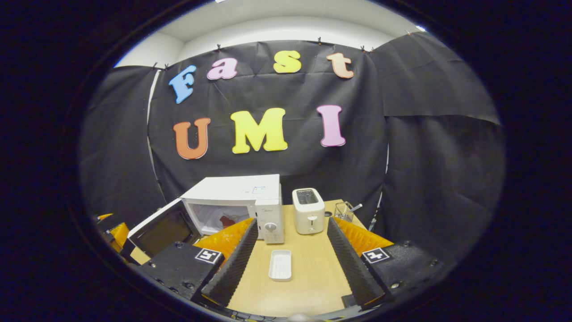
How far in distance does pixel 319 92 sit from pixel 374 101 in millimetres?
422

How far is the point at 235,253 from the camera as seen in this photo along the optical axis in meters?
0.07

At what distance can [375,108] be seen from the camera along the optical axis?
32.36 inches

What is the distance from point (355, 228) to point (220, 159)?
36.55 inches

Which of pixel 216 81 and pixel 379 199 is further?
pixel 379 199

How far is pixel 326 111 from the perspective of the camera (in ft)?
2.77

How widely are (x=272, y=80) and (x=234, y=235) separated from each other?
3.248 feet

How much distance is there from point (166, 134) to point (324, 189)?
126.5cm

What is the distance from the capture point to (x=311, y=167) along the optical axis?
0.92 meters

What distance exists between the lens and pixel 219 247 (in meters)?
0.08

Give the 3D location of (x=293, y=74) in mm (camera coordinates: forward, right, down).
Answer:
(790, 40, -698)

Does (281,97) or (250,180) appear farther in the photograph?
(281,97)

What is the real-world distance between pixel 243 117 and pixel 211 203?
64.8 cm

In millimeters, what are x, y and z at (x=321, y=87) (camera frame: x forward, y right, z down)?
(810, 229, -582)

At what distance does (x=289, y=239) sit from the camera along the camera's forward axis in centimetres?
52.8

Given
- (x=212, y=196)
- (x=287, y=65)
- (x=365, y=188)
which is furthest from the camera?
(x=365, y=188)

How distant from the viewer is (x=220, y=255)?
6.4cm

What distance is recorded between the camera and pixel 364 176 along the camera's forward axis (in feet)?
3.10

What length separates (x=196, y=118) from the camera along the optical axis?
0.78m

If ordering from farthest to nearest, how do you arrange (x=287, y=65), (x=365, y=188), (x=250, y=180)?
(x=365, y=188)
(x=287, y=65)
(x=250, y=180)

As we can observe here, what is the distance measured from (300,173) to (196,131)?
30.83 inches

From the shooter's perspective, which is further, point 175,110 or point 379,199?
point 379,199

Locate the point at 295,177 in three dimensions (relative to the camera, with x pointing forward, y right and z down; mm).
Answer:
(935, 50, 90)
